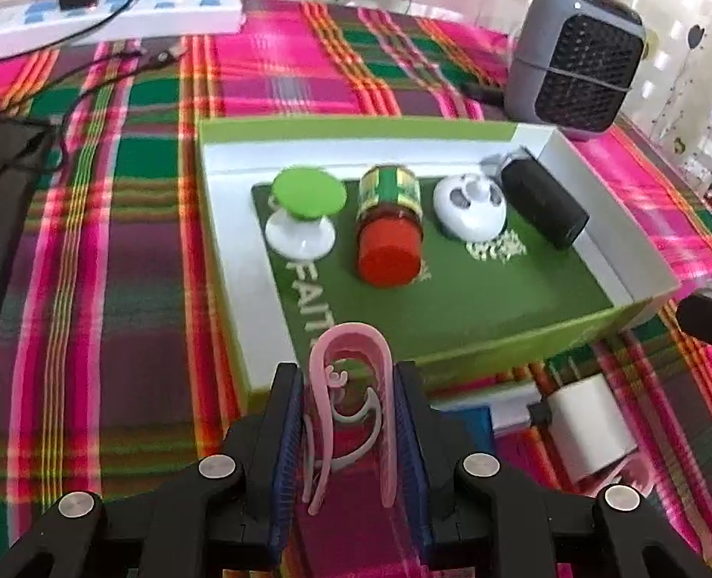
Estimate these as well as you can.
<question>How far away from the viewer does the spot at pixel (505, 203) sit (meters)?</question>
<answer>0.253 m</answer>
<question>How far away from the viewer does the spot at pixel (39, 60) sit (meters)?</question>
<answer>0.287 m</answer>
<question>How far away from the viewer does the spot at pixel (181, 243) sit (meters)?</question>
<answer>0.206 m</answer>
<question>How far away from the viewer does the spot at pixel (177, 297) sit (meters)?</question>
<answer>0.189 m</answer>
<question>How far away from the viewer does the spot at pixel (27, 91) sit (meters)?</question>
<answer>0.255 m</answer>
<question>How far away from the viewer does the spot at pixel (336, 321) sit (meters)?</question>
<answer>0.197 m</answer>
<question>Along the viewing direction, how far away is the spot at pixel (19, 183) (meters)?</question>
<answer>0.193 m</answer>
